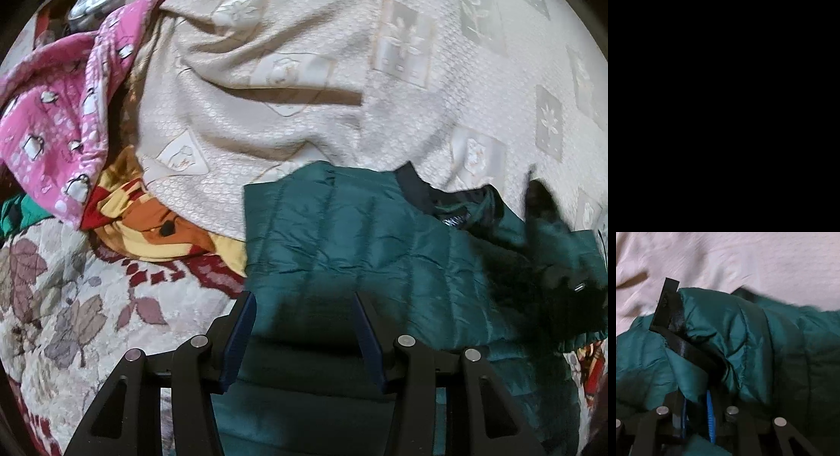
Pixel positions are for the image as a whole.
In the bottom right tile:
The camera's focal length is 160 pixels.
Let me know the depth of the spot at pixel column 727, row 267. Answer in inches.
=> The depth is 10.4 in.
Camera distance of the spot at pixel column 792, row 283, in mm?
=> Depth: 230 mm.
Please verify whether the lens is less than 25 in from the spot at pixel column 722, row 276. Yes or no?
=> yes
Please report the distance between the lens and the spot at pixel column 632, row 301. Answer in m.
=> The camera is 0.338 m from the spot at pixel column 632, row 301.
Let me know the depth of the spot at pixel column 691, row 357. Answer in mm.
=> That's 88 mm.
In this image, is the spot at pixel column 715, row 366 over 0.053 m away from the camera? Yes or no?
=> yes
